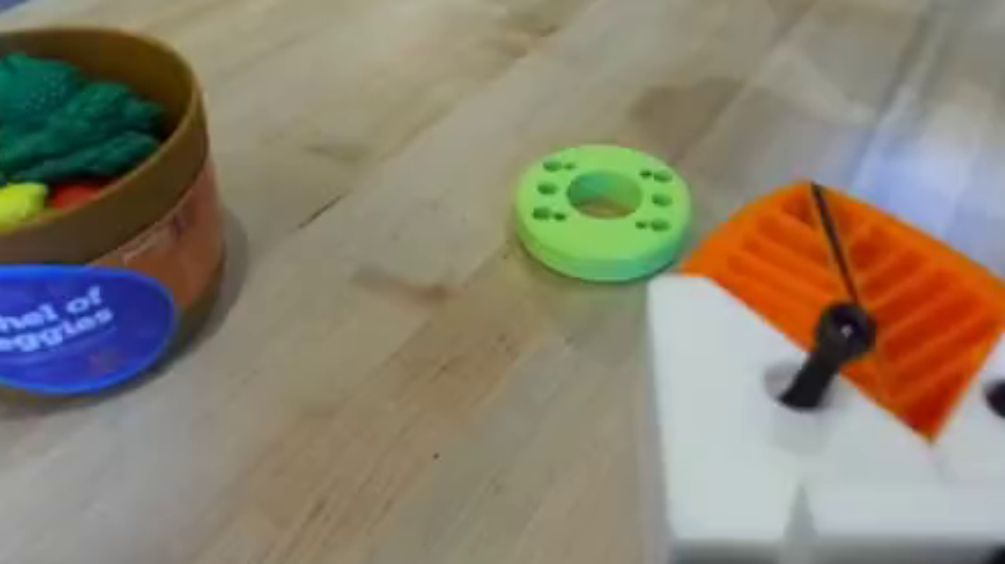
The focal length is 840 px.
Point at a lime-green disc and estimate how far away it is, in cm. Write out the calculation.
Location: (604, 209)
Endpoints: (516, 213), (689, 213)
Span in the image = 689 - 516 = 173 px
Physical span ≈ 8.4 cm
Depth = focal length · physical span / span in the image = 840 · 8.4 / 173 = 40.8 cm
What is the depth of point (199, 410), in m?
0.332
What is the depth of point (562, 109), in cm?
51.1
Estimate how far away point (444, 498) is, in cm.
30.9
